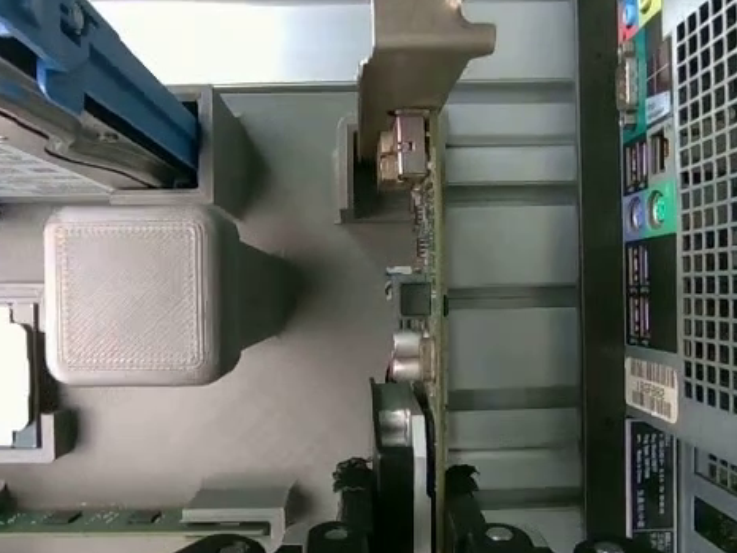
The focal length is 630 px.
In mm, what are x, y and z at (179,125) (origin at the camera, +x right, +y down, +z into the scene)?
(-55, -44, 184)

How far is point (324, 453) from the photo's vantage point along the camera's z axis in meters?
0.236

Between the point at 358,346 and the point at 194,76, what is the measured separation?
12.2cm

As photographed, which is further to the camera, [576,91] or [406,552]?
[576,91]

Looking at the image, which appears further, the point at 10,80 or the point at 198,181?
the point at 198,181

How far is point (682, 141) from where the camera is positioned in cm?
18.7

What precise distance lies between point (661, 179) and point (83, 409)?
220mm

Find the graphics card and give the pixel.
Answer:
(423, 230)

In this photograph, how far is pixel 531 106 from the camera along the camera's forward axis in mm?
245

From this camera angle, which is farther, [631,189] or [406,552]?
[631,189]

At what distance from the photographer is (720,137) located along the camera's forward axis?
168 millimetres

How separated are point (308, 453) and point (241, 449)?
1.00 inches

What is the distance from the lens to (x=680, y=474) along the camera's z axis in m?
0.225

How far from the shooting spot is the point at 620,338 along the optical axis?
8.85 inches

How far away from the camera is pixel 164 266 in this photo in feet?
0.319

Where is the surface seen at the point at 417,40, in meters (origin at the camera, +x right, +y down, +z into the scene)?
(0.009, -0.043, 0.115)

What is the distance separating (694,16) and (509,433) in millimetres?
155

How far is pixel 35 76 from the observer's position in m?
0.109
